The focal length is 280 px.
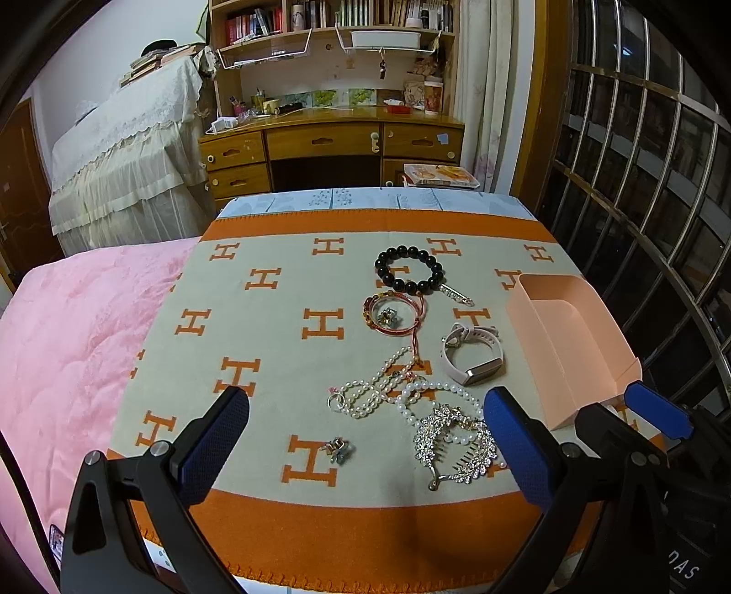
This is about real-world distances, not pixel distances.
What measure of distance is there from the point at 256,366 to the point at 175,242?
653 millimetres

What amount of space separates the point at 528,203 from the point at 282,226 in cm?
91.5

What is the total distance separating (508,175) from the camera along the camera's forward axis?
939 millimetres

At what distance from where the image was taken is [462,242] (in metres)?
0.42

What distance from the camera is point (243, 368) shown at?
0.27m

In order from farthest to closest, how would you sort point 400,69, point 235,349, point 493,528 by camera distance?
1. point 400,69
2. point 235,349
3. point 493,528

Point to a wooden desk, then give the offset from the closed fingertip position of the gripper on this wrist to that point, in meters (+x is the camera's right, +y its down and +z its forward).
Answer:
[329, 137], offset (-0.142, -0.750, 0.870)

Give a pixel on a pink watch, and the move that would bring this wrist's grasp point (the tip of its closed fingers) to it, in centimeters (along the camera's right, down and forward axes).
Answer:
(475, 354), offset (11.8, 1.2, 14.7)

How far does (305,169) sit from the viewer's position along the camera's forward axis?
3.905 ft

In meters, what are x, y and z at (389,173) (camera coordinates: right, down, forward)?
(0.114, -0.589, 1.112)

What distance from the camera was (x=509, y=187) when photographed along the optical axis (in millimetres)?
944

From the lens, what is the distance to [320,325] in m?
0.31

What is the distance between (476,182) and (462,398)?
867 mm

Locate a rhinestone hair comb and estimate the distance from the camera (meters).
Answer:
(457, 443), 0.215 meters

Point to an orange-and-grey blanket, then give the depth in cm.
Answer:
[274, 292], 34.6 cm

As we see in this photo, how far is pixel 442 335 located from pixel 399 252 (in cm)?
14.2

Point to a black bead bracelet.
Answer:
[409, 269]

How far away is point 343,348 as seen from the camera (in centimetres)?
28.7

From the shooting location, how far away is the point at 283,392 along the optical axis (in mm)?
253

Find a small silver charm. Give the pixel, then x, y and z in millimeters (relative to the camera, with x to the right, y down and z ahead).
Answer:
(457, 294), at (116, -19, 335)

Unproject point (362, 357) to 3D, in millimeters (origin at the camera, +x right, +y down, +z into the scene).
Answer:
(-1, 48, 280)

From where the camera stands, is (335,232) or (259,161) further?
(259,161)

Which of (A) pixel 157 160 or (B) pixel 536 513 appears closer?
(B) pixel 536 513
